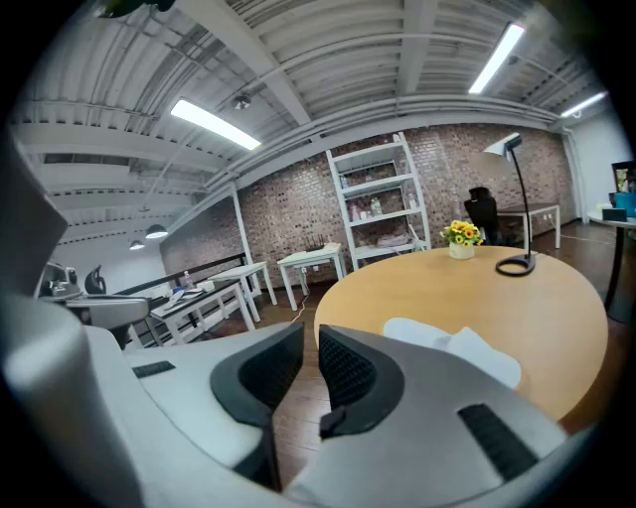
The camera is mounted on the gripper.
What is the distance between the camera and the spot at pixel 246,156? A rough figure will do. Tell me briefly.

220 cm.

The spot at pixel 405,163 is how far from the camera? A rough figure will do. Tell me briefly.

Somewhere near 203 cm.

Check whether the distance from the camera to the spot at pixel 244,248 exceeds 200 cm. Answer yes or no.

yes

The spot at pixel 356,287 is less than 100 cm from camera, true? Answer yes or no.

yes

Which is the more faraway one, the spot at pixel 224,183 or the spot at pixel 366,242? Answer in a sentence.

I think the spot at pixel 224,183.

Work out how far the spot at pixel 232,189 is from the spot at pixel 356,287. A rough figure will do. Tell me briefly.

approx 333 cm

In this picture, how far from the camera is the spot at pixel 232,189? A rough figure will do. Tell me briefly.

290 cm, roughly.

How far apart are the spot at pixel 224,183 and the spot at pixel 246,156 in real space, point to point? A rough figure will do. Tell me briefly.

Best guess: 120 cm.

